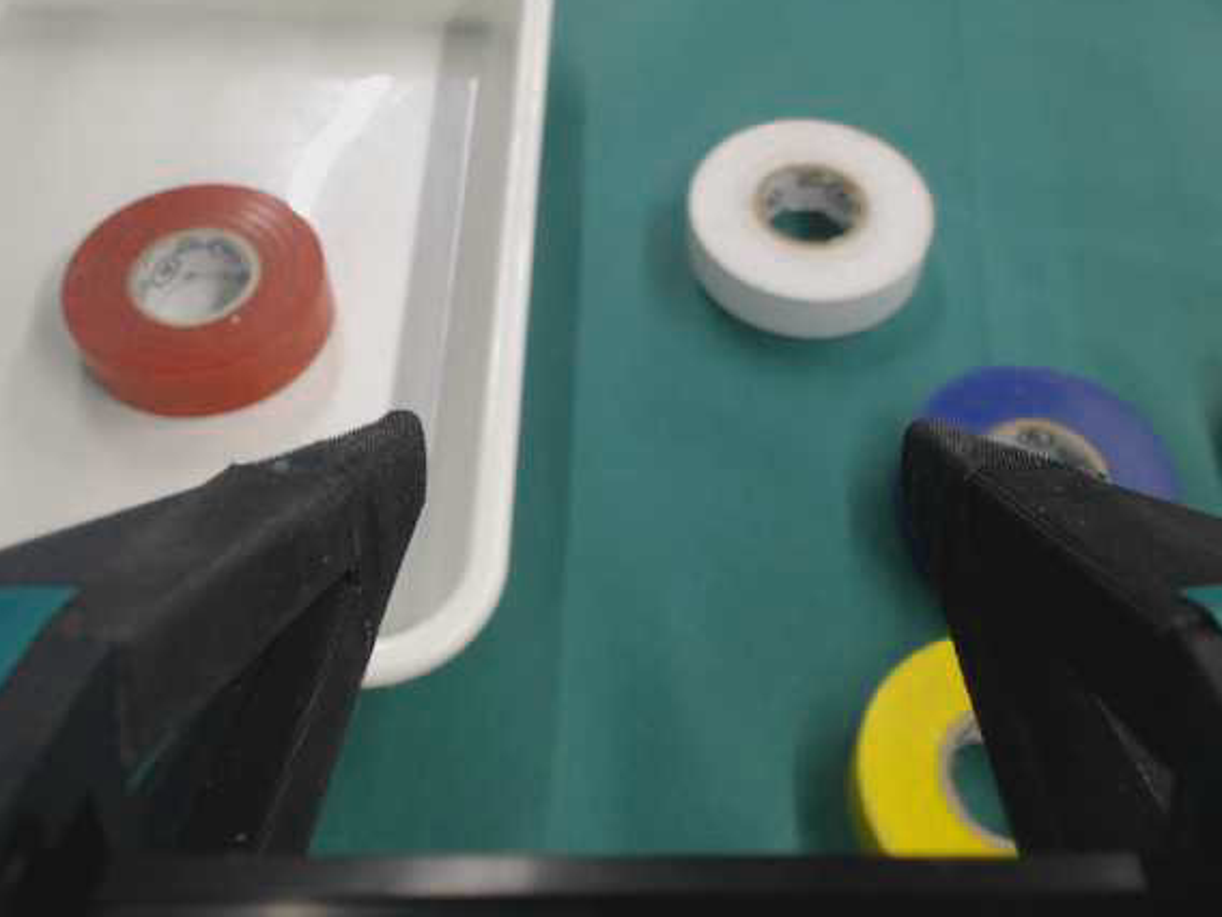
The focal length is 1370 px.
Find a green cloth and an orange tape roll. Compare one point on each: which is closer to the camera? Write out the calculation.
Green cloth: at (1113, 76), depth ≈ 49.3 cm
Orange tape roll: at (194, 291), depth ≈ 41.3 cm
Comparison: 41.3 < 49.3
Closer to the camera: orange tape roll
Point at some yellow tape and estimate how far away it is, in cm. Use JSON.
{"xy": [917, 722], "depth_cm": 32.7}
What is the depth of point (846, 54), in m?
0.492
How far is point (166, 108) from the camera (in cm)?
46.1
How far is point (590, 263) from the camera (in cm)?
43.0
